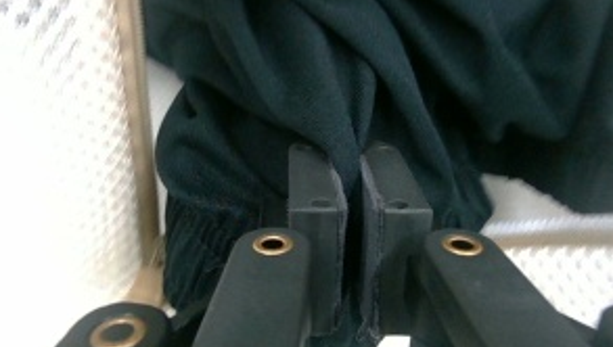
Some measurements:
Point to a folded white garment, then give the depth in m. I don't see the folded white garment anywhere in the frame.
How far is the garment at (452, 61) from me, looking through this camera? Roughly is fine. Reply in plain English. The scene depth at the garment at (452, 61) is 0.12 m.
